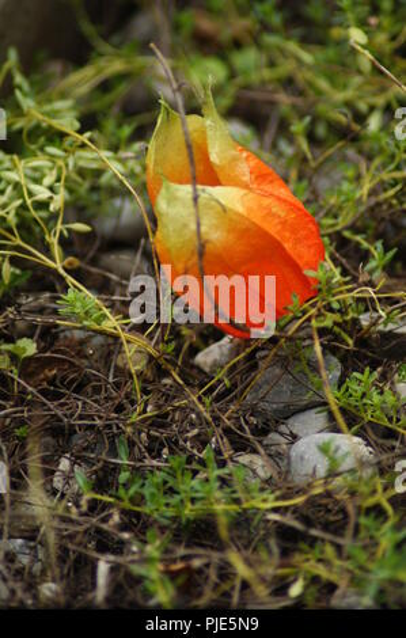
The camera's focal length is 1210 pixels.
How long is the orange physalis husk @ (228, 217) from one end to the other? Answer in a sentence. It's about 0.049 metres long.
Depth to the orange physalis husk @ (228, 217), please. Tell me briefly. Roughly 0.249 metres from the viewpoint.
